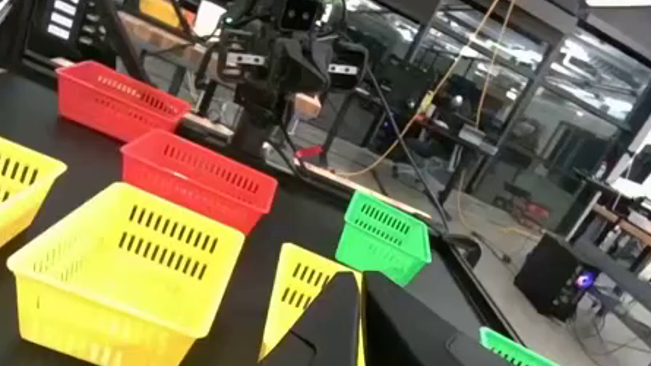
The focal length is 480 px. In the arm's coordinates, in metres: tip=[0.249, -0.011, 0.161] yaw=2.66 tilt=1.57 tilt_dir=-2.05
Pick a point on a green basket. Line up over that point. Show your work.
Green basket: pixel (382, 242)
Spot straight below the gripper: below the image
Error right in the image ≈ 0.121 m
Error up in the image ≈ 0.412 m
Image right, in the arm's axes = (cos(yaw), sin(yaw)) = (cos(2.66), sin(2.66)) = (-0.886, 0.463)
Image up, in the arm's axes = (-sin(yaw), cos(yaw)) = (-0.463, -0.886)
Move = error right * image right + error up * image up = 0.121 * (-0.886, 0.463) + 0.412 * (-0.463, -0.886) = (-0.298, -0.309) m
New position = tip + move = (0.249, -0.011) + (-0.298, -0.309) = (-0.049, -0.320) m
Distance to move = sqrt((-0.298)^2 + (-0.309)^2) = 0.429 m
Lined up already (within 0.02 m)? 0.429 >= 0.02, so no
